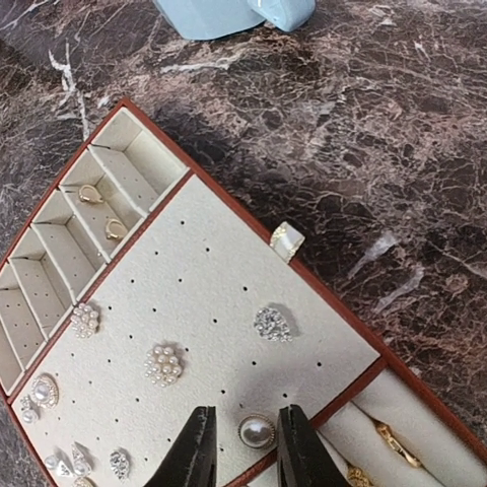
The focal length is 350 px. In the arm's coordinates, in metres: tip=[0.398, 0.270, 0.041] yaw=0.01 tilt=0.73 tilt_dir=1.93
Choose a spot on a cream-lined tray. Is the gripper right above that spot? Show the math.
Cream-lined tray: pixel (185, 284)
Where the gripper would land: (253, 414)
Offset right in the picture ≈ -0.024 m
Offset up in the picture ≈ 0.042 m
Picture right, in the arm's axes = (cos(yaw), sin(yaw)) = (cos(0.01), sin(0.01)) = (1.000, 0.010)
Picture up, in the arm's axes = (-sin(yaw), cos(yaw)) = (-0.010, 1.000)
Move = offset right · picture right + offset up · picture up = -0.024 · (1.000, 0.010) + 0.042 · (-0.010, 1.000) = (-0.024, 0.042) m
Goal = tip + move = (0.398, 0.270) + (-0.024, 0.042) = (0.374, 0.312) m
Distance to move = √((-0.024)² + 0.042²) = 0.048 m
Lined up (within 0.02 m)? 0.048 ≥ 0.02, so no
